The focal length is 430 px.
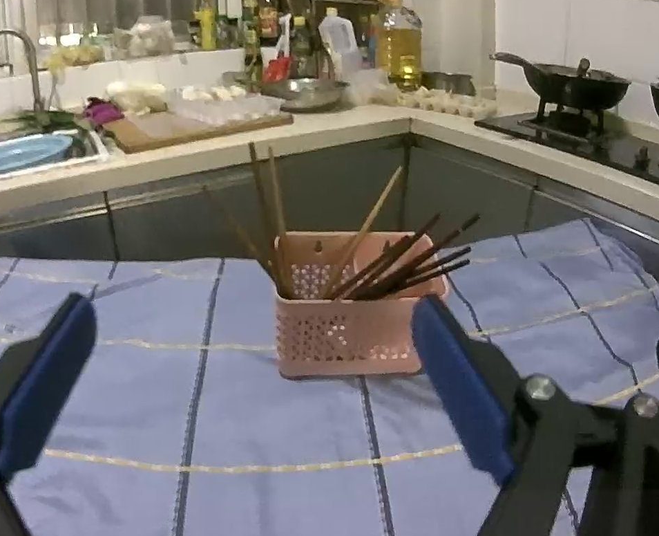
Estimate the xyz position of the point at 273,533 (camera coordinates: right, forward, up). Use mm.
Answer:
(-32, 286, -210)

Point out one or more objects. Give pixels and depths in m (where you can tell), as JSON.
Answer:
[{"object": "cutting board", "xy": [198, 124], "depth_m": 0.833}, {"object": "blue checked cloth", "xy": [191, 446], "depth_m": 0.343}, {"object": "pink perforated basket", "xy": [350, 335], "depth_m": 0.402}, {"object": "blue basin", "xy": [15, 155]}]

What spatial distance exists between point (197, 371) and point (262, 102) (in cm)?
68.3

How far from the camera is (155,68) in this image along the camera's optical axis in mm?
1059

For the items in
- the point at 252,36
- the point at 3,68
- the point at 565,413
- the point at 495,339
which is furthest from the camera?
the point at 252,36

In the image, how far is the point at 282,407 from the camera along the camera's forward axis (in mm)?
395

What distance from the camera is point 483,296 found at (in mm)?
564

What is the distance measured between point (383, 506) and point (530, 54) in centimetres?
136.6

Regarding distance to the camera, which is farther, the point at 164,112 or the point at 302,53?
the point at 302,53

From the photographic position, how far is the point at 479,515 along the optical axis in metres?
0.30

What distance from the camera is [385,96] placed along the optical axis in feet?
3.67

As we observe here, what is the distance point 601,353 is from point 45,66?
53.35 inches

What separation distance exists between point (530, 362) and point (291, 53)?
1.10 meters

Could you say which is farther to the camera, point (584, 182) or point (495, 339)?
point (584, 182)

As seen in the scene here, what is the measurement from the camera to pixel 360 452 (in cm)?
35.9

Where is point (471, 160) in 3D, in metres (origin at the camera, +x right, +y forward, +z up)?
(0.335, 0.930, 0.234)

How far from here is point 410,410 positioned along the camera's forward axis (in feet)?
1.32

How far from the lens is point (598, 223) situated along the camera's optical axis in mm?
711
